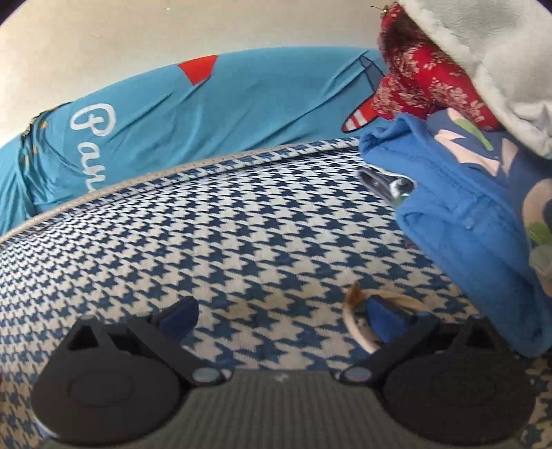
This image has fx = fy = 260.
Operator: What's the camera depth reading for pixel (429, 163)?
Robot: Around 7 inches.
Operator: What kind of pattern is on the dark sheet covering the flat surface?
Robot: small white repeating geometric shapes
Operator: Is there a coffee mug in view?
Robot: No, there is no coffee mug in view.
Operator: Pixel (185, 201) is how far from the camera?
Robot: Around 10 inches.
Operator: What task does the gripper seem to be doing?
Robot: It seems to be reaching for a thin tan loop lying near its right finger.
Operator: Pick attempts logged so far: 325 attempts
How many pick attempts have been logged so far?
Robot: 325 attempts
